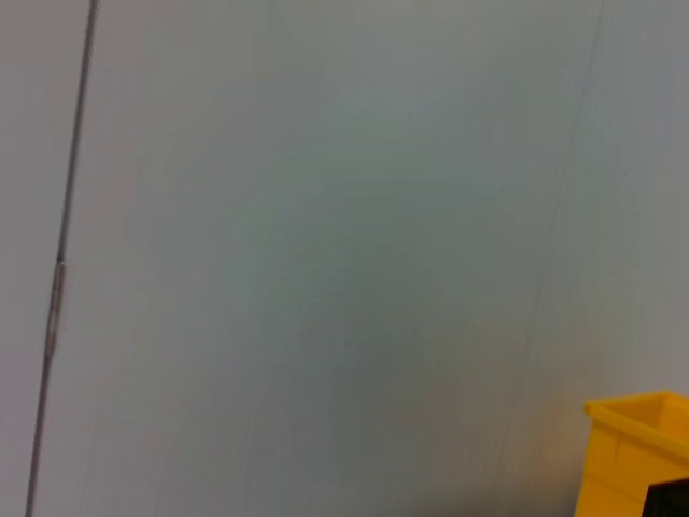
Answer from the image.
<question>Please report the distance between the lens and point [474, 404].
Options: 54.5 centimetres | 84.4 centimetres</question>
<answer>54.5 centimetres</answer>
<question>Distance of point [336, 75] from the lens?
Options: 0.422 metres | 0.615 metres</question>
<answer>0.422 metres</answer>
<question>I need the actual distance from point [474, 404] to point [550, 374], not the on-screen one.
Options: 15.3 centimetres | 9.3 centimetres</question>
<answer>9.3 centimetres</answer>
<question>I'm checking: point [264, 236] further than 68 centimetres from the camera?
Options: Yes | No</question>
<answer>No</answer>
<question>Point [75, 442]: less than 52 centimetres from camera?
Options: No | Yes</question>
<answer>Yes</answer>
